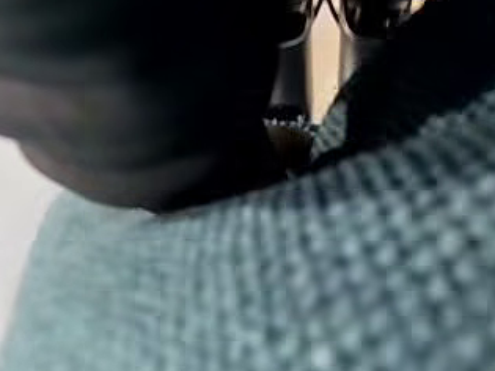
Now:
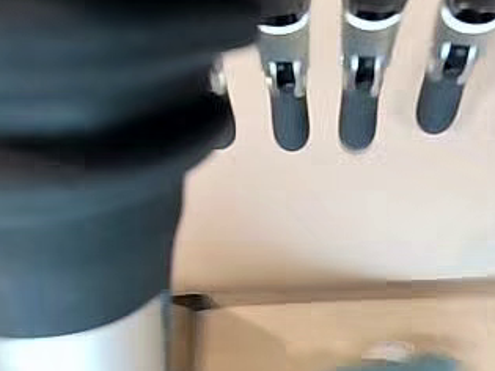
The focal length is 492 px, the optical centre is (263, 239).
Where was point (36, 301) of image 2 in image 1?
moved
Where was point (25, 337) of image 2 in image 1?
moved
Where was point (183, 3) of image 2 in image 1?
on the gripper
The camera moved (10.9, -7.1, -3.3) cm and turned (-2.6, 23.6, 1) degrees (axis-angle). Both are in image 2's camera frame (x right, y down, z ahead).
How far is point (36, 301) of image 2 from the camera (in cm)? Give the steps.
Match in image 1: it moved, so can't triangulate
Estimated depth ≈ 5.9 cm
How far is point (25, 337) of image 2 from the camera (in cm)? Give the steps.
Match in image 1: it moved, so can't triangulate
Estimated depth ≈ 6.2 cm
